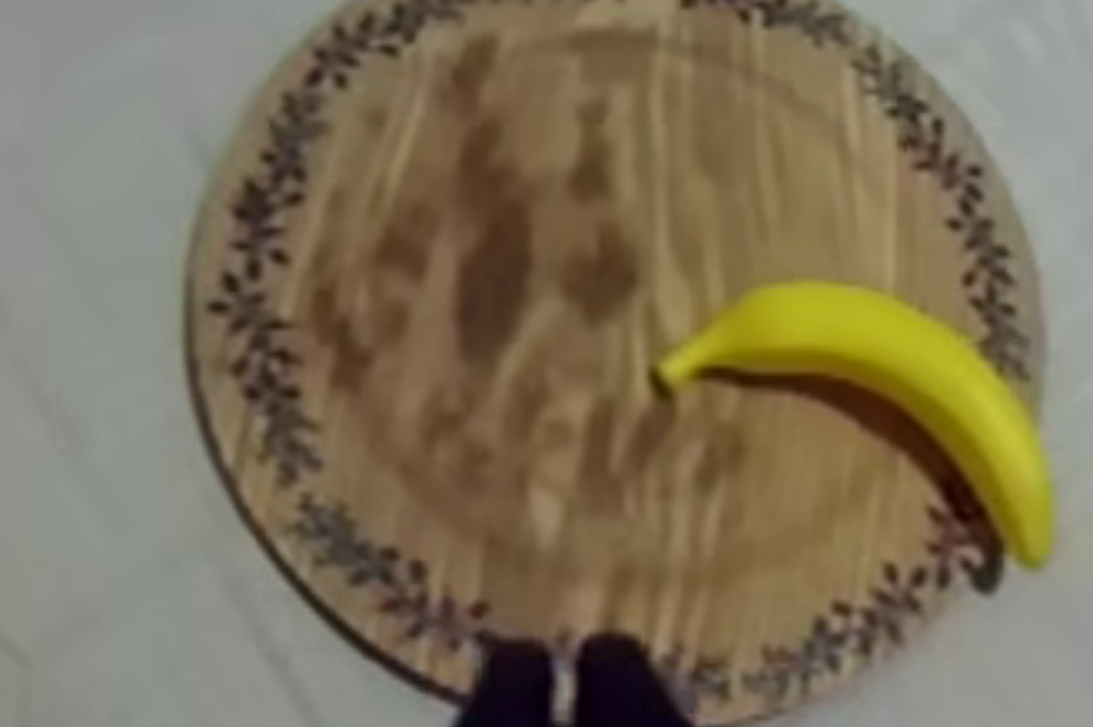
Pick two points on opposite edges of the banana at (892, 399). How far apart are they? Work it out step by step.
Actual size ≈ 11.9 cm
Edges: (721, 316), (1044, 473)
Size in the image = √((1044 − 721)² + (473 − 316)²) = 359 px
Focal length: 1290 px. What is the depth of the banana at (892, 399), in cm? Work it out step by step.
Distance = focal length × actual size / size in the image = 1290 × 11.9 / 359 = 42.8 cm
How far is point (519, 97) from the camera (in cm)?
44.4
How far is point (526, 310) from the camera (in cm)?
42.4
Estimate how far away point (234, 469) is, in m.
0.40
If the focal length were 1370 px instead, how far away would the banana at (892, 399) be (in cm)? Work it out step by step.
Distance = focal length × actual size / size in the image = 1370 × 11.9 / 359 = 45.4 cm
